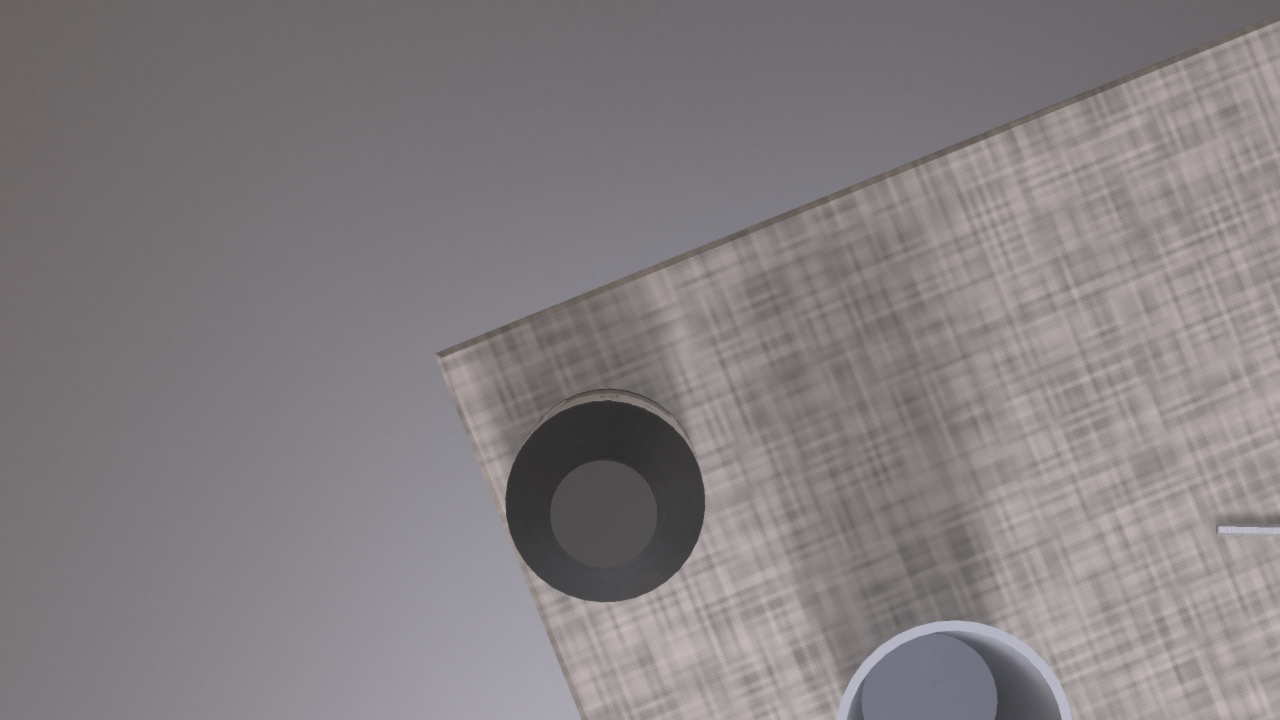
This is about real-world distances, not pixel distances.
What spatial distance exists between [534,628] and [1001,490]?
733 millimetres

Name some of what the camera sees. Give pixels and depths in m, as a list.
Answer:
- bottle (606, 496): 1.188 m

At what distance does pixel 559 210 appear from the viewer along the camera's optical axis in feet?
6.769

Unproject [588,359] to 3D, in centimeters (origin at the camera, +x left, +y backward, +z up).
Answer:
(1.6, -136.0, 0.0)

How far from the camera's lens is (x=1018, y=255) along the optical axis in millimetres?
1359

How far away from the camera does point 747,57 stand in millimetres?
2061

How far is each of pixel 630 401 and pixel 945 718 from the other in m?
0.168

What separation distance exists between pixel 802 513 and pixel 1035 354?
0.090m

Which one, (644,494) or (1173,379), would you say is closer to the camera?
(644,494)

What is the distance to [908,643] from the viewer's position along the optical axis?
1.358 m

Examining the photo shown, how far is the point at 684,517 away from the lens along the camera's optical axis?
1228 mm

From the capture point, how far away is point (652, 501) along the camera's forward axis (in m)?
1.188

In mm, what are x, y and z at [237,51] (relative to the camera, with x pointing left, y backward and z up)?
(195, -2061, 150)

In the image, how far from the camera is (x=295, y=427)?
2066 mm

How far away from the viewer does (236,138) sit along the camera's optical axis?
6.766ft

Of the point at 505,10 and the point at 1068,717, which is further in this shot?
the point at 505,10

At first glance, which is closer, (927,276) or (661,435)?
(661,435)

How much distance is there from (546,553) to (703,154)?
85.4 cm
